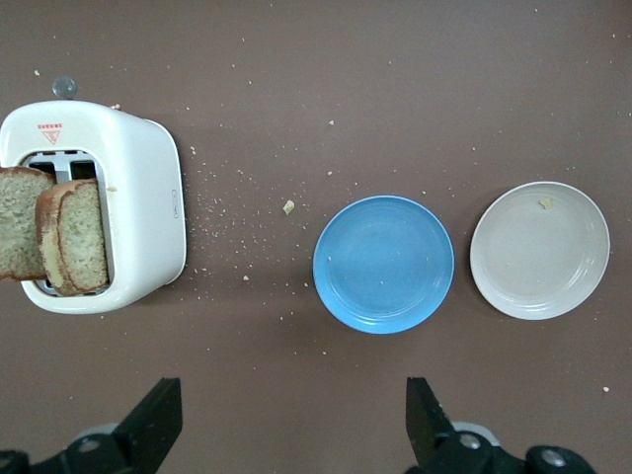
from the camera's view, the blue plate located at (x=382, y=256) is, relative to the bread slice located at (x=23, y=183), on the right.
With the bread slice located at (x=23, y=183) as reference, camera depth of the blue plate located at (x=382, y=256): farther.
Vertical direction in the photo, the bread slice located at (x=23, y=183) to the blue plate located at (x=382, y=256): down.
